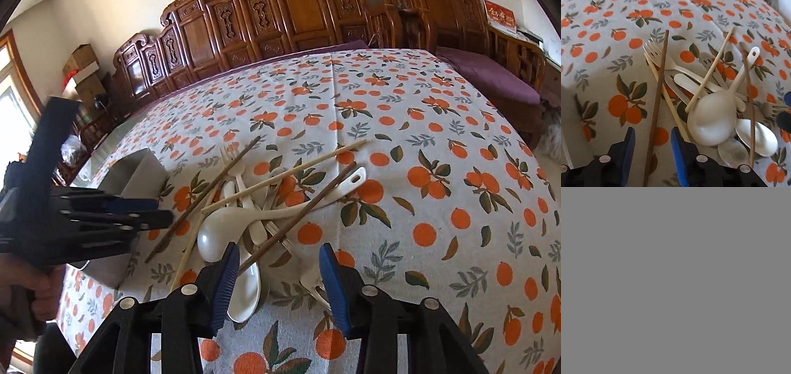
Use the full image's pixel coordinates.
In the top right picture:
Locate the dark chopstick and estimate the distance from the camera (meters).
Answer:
(657, 109), 0.165 meters

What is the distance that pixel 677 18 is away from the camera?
23.7cm

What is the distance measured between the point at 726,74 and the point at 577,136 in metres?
0.200

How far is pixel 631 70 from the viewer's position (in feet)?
0.602

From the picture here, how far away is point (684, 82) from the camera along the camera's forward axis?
17.4cm

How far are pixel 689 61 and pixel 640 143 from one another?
124mm

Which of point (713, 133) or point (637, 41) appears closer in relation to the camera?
point (713, 133)

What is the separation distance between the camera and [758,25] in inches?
10.46

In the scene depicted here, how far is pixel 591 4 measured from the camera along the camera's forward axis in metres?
0.249

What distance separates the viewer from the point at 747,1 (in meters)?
0.314

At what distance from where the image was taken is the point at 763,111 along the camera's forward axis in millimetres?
179

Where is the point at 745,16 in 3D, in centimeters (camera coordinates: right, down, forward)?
(16.7, -17.4, 27.3)

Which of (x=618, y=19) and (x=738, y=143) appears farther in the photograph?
(x=618, y=19)

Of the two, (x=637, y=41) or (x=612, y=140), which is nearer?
(x=612, y=140)

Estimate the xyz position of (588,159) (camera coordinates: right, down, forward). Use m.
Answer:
(-0.086, 0.068, 0.117)

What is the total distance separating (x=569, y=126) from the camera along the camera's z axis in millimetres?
110

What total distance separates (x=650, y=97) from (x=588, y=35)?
0.164m

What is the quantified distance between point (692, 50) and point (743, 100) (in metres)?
0.101
